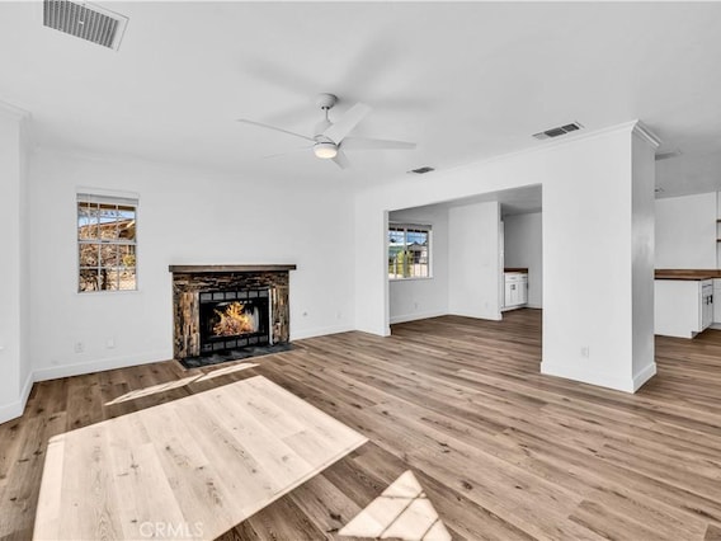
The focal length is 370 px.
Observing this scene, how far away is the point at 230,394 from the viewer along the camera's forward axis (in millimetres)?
3575

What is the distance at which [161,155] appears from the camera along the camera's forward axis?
4295 millimetres

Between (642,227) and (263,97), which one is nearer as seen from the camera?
(263,97)

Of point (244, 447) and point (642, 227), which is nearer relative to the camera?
point (244, 447)

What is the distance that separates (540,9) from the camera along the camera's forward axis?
1.96 meters

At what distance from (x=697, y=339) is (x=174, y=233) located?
8034 millimetres

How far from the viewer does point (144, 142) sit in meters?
3.84

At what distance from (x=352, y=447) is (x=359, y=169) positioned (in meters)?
3.71

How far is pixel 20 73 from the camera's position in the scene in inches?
94.9

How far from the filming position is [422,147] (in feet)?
14.0

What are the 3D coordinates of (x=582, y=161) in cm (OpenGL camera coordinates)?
(232, 114, -395)

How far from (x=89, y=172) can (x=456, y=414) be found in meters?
4.81

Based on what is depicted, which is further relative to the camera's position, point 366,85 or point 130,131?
point 130,131

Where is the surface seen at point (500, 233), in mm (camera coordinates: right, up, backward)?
(3123, 844, -8342)

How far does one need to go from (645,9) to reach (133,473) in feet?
12.9

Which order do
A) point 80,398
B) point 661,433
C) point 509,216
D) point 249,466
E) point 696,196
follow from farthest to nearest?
1. point 509,216
2. point 696,196
3. point 80,398
4. point 661,433
5. point 249,466

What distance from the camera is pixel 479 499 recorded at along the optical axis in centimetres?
202

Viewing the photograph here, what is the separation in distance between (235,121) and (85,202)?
94.8 inches

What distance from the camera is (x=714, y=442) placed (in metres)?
2.70

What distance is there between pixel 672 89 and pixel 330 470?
12.3ft

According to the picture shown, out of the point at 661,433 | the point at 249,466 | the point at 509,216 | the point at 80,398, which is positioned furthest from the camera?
the point at 509,216

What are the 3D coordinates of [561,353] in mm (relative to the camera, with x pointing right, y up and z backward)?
(2213, -918, -4142)

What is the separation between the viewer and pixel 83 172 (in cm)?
416
